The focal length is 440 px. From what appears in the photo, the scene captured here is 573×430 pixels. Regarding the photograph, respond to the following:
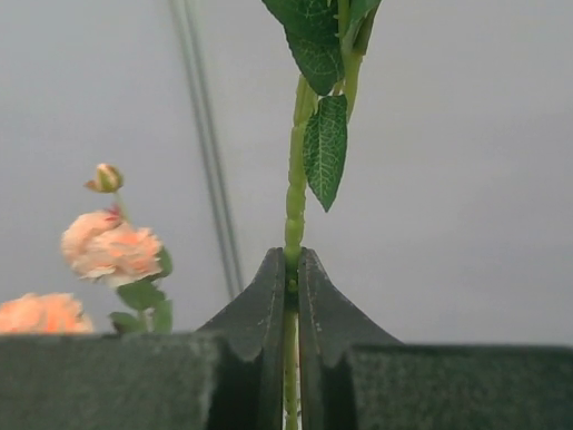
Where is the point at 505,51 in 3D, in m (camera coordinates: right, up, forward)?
(0.246, 0.183, 0.474)

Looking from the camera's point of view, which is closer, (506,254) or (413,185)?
(506,254)

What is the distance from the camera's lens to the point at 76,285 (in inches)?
26.48

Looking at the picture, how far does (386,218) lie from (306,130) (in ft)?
1.713

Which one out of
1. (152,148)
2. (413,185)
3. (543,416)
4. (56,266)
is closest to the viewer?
(543,416)

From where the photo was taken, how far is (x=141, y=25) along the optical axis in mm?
733

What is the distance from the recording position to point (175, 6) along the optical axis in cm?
77.8

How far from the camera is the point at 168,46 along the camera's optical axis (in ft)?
2.521

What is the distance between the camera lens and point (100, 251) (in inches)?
15.87

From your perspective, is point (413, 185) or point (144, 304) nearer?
point (144, 304)

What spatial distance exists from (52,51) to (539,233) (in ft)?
2.294

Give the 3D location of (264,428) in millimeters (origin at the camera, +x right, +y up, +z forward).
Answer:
(-3, -28, 58)

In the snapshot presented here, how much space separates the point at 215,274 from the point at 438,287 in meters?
0.443

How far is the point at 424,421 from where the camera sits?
0.097ft

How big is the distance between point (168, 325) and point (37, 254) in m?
0.336

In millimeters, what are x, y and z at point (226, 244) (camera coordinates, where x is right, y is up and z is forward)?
(-117, -57, 853)

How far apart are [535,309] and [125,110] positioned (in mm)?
664

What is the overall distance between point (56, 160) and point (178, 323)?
0.351 m

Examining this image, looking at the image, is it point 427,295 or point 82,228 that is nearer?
point 82,228

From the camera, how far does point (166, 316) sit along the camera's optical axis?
411mm

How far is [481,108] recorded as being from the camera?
0.503m

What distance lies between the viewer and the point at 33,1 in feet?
2.028

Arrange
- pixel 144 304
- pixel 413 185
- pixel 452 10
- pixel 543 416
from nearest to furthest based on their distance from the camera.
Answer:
pixel 543 416, pixel 144 304, pixel 452 10, pixel 413 185
